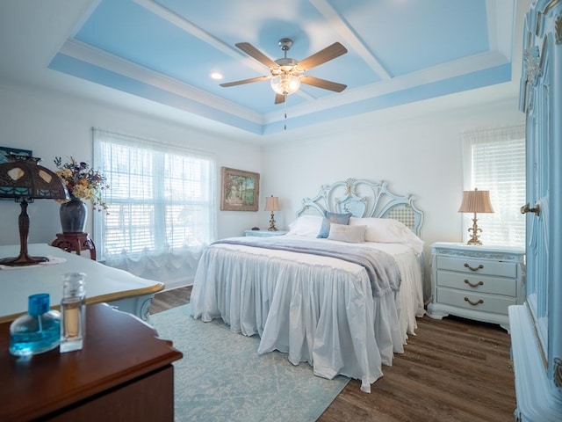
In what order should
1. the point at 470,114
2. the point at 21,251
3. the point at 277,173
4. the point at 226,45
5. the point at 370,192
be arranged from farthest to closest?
the point at 277,173, the point at 370,192, the point at 470,114, the point at 226,45, the point at 21,251

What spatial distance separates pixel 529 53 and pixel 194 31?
2.40m

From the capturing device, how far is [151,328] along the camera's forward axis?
29.0 inches

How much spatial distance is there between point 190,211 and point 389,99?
3167 millimetres

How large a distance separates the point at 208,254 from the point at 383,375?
6.45ft

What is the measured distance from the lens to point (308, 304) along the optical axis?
2.17m

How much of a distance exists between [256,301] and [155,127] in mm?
2841

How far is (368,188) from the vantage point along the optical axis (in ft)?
13.6

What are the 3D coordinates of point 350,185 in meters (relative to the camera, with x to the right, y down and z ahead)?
(1.06, -0.38, 4.27)

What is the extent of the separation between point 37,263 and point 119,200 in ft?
7.46

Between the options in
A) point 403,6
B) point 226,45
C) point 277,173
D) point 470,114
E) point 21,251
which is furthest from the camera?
point 277,173

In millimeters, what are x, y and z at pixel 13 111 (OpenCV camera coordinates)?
(-2683, -1000, 2824)

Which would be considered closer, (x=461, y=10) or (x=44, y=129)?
(x=461, y=10)

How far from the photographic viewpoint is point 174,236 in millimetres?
4121

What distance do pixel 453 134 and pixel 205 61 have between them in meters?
3.05

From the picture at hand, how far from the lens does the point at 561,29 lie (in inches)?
23.6

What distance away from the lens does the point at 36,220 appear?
2.94 metres

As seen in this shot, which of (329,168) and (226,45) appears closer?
(226,45)

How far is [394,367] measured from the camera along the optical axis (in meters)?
2.13

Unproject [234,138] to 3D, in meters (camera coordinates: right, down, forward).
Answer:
(-0.80, -1.25, 4.88)

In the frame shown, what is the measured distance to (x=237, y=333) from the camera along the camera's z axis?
2.68m

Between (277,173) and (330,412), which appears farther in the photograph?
(277,173)

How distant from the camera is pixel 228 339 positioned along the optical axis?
2555mm
